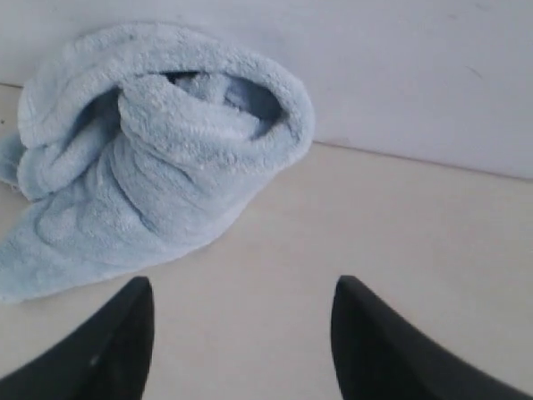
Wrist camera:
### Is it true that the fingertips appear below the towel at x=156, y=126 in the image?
yes

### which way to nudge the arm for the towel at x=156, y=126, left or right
left

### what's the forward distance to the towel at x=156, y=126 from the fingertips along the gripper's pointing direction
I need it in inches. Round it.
around 5in

